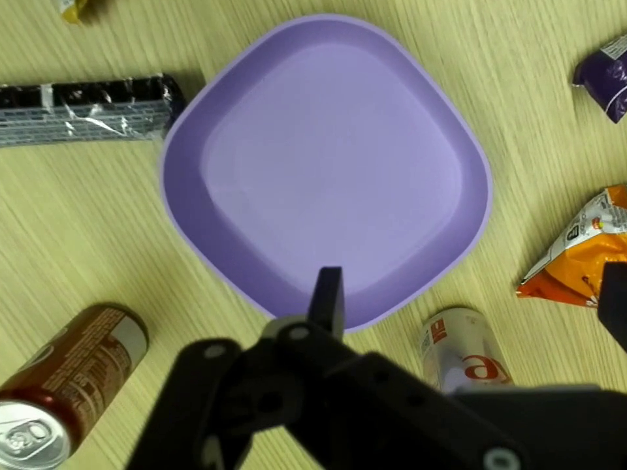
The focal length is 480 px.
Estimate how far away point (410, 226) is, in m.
0.335
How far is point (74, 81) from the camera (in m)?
0.298
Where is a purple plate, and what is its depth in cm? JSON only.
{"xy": [333, 169], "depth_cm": 31.9}
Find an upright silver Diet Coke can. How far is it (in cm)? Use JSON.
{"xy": [460, 346], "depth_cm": 31.1}
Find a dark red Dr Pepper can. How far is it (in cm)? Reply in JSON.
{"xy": [72, 378], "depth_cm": 28.4}
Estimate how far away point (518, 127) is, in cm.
31.3
